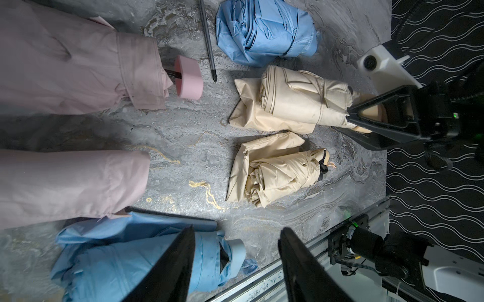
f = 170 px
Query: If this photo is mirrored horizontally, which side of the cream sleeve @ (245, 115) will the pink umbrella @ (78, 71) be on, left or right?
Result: right
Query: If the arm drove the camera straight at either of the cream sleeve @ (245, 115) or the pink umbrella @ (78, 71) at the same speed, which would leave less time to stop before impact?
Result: the pink umbrella
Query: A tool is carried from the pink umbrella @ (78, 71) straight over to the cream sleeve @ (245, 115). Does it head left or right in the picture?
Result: right
